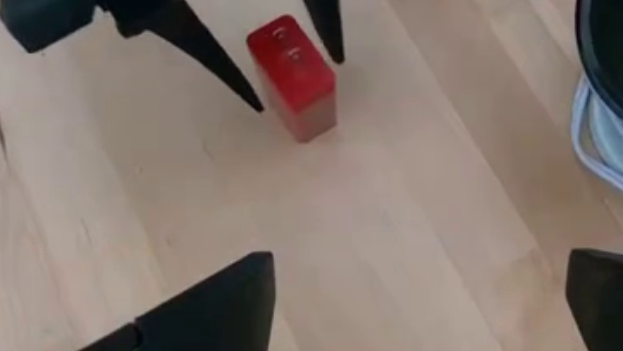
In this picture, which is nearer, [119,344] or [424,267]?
[119,344]

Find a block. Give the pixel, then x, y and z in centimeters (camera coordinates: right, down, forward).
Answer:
(295, 81), at (-0.7, -4.6, 27.7)

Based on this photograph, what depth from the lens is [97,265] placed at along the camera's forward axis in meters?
0.310

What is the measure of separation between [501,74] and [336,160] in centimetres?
11.4

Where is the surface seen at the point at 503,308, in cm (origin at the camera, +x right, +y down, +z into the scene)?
(10.2, 7.1, 28.7)

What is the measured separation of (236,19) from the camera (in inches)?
13.88

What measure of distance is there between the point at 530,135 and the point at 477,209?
5.7 cm

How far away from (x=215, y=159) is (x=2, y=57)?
0.475 ft

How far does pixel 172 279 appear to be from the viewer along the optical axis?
0.305 m

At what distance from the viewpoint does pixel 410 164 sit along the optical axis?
0.316 meters

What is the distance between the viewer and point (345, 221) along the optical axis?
0.308 m

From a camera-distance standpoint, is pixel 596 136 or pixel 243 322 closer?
pixel 243 322

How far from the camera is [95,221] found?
0.318m

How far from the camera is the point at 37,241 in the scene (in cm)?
31.7

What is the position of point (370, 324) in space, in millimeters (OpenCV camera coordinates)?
(32, 78, 290)

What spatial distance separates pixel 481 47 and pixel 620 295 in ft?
0.911

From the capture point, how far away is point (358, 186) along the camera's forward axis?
314 millimetres

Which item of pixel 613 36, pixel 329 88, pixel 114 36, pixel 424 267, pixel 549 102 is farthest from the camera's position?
pixel 114 36
